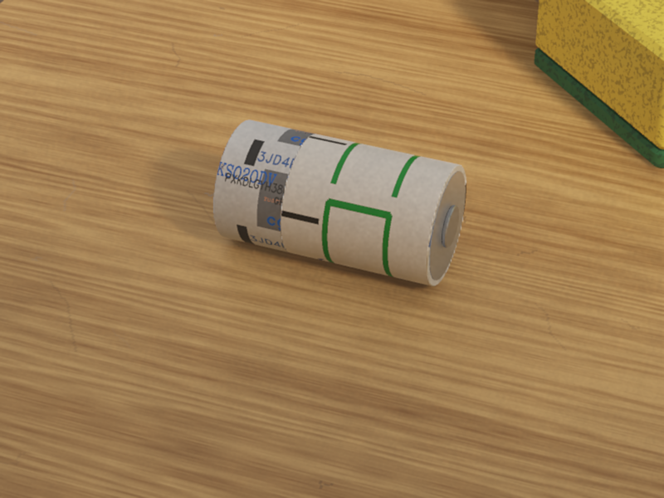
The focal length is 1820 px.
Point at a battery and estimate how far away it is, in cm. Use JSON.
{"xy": [340, 201], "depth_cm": 47.4}
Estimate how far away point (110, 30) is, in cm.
60.3
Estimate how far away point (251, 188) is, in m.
0.481
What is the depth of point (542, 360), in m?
0.462
